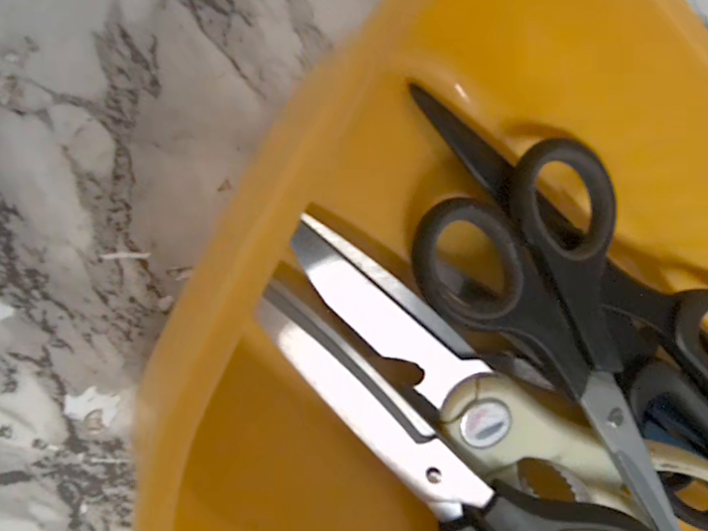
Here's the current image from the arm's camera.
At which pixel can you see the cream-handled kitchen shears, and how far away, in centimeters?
(x=482, y=424), 17.4 centimeters
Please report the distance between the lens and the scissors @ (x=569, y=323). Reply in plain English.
That's 17.8 centimeters.
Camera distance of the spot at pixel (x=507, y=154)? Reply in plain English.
19.0 centimeters or so.
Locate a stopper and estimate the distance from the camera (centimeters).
I can't tell, because I don't see any stopper.
